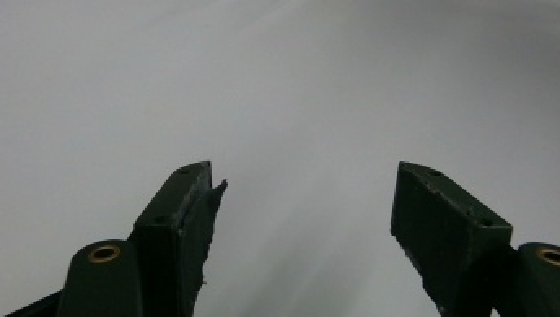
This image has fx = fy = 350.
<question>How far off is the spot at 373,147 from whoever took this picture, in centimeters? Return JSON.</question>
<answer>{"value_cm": 23.2}</answer>
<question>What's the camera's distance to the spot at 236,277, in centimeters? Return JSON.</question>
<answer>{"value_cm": 17.3}</answer>
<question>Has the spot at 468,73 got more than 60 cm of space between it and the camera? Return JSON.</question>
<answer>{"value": false}</answer>
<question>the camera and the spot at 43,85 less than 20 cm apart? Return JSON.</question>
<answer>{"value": false}</answer>
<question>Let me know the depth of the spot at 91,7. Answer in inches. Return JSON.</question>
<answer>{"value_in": 11.6}</answer>
